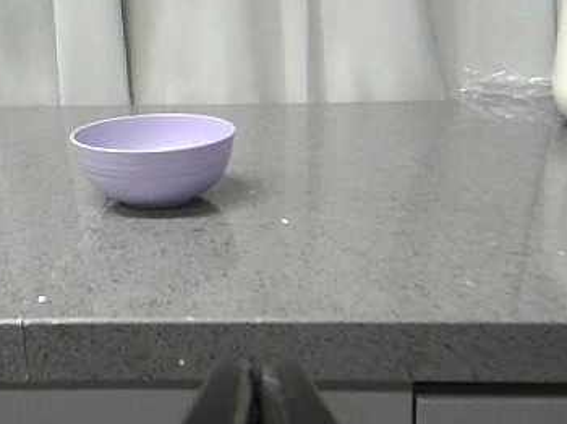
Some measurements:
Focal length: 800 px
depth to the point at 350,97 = 41.8 inches
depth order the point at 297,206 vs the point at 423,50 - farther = The point at 423,50
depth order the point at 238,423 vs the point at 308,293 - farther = The point at 308,293
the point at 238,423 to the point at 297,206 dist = 21.5 inches
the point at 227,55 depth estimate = 41.0 inches
